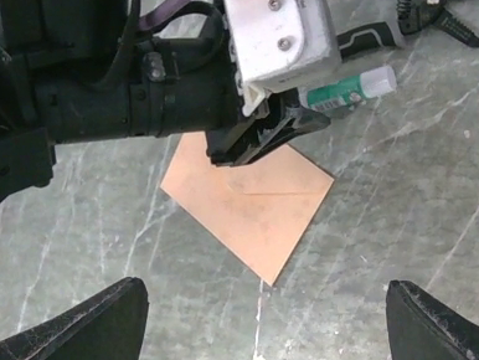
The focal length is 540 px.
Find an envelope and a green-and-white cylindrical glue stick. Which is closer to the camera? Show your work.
Envelope: at (253, 202), depth ≈ 48.2 cm
Green-and-white cylindrical glue stick: at (371, 85), depth ≈ 30.8 cm
Compare the depths: 30.8 < 48.2
Closer: green-and-white cylindrical glue stick
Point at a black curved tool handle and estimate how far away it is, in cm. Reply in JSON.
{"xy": [377, 35], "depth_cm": 40.4}
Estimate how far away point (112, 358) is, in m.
0.120
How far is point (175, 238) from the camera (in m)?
0.539
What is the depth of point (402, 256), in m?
0.416
